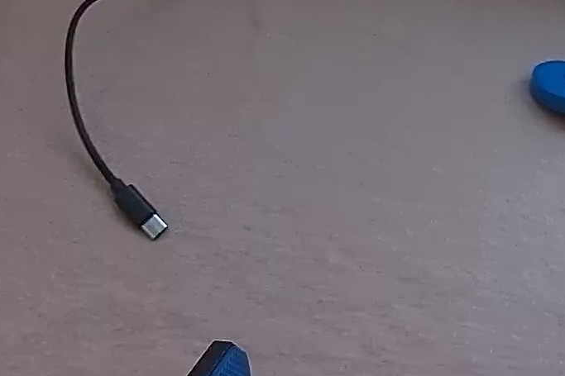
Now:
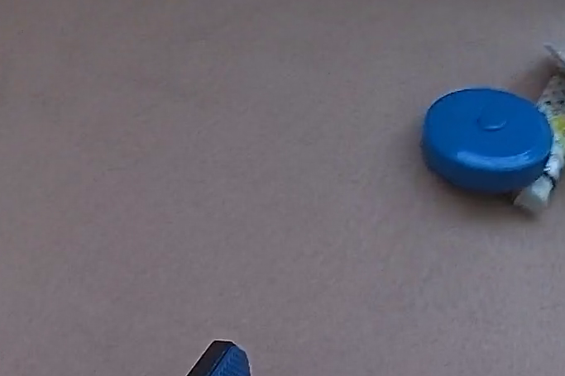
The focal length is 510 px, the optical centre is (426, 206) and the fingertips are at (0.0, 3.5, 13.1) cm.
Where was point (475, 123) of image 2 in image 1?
[562, 76]
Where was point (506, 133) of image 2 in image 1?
out of view
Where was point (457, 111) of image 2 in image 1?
[551, 70]
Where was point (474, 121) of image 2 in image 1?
[562, 75]
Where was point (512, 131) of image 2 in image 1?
out of view
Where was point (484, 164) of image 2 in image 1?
out of view
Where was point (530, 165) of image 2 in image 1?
out of view
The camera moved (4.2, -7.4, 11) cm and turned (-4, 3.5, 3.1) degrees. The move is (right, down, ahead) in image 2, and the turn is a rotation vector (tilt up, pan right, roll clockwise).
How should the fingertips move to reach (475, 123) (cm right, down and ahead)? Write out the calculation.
Match in image 1: (562, 76)
Lens distortion: too large to triangulate
Depth by eye: about 18.9 cm
Right of the camera = (x - centre x) * depth / focal length = (475 - 426) * 18.9 / 510 = 1.8 cm
Down from the camera = (y - centre y) * depth / focal length = (123 - 206) * 18.9 / 510 = -3.1 cm
Offset = (right, down, depth) - fingertips = (1.8, -3.1, 18.9) - (0.0, 3.5, 13.1) = (1.8, -6.6, 5.8) cm
Between the fingers? no
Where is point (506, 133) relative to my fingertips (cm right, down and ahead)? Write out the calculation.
Match in image 1: out of view, so can't triangulate
Depth by eye: about 18.7 cm
Right of the camera = (x - centre x) * depth / focal length = (506 - 426) * 18.7 / 510 = 2.9 cm
Down from the camera = (y - centre y) * depth / focal length = (133 - 206) * 18.7 / 510 = -2.7 cm
Offset = (right, down, depth) - fingertips = (2.9, -2.7, 18.7) - (0.0, 3.5, 13.1) = (2.9, -6.2, 5.6) cm
Between the fingers? no
